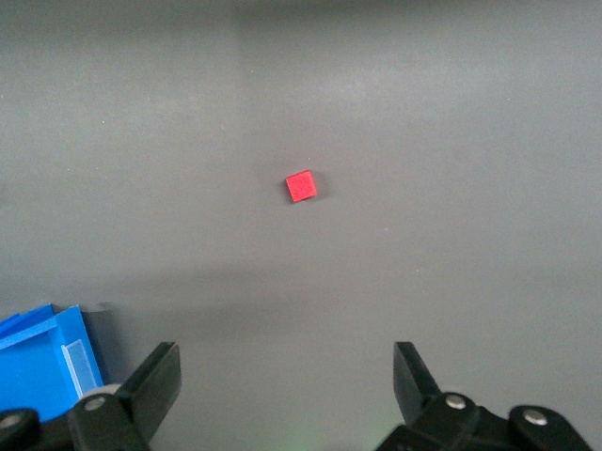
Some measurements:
The span of the red cube from edge to edge is 3.7 centimeters.
In camera coordinates, the red cube has a depth of 53.6 centimeters.
